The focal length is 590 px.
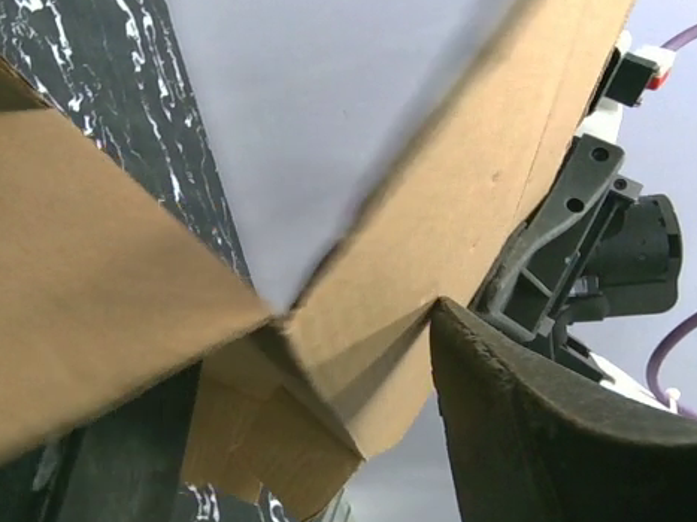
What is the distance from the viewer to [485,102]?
10.8 centimetres

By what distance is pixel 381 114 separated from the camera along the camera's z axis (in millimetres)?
674

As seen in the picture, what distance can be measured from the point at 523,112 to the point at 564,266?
163mm

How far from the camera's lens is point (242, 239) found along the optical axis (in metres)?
0.680

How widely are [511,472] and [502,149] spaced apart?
0.243 feet

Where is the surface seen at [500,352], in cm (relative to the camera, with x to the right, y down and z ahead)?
(2.6, 1.6, 10.4)

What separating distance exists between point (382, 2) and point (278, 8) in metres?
0.124

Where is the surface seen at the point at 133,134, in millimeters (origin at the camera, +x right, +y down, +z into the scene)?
(-187, -110, 496)

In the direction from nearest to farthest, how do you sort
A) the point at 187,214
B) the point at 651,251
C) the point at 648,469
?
the point at 648,469, the point at 651,251, the point at 187,214

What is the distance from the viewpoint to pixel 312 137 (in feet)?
2.264

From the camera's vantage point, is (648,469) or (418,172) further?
(418,172)

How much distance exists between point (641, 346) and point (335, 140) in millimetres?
410

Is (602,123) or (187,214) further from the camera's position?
(187,214)

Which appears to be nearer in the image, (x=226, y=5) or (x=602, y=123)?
(x=602, y=123)

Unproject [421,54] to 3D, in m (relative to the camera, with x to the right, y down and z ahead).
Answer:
(0.083, -0.234, 0.656)

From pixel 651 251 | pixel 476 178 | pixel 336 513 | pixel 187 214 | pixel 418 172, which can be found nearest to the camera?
pixel 418 172

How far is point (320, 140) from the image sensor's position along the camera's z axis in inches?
27.14

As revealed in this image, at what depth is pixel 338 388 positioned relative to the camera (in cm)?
12.1

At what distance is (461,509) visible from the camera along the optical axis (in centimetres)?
11.5

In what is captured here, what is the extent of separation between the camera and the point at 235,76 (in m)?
0.694

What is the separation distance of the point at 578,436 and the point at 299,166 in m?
0.652

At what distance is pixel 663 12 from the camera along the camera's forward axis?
593mm

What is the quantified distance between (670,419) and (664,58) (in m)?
0.284
